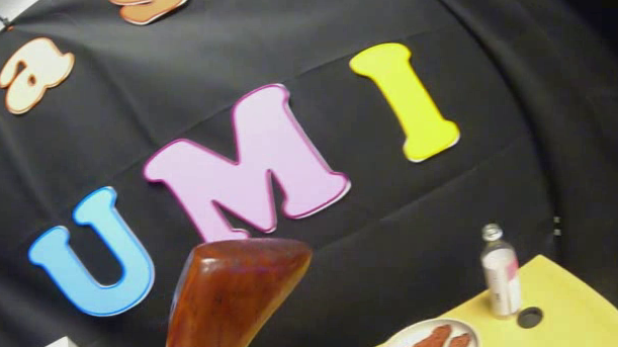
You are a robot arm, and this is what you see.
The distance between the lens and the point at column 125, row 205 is 63 centimetres.
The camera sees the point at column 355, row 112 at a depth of 71 centimetres.
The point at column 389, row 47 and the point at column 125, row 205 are 76 centimetres apart.
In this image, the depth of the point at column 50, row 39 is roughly 64 centimetres.
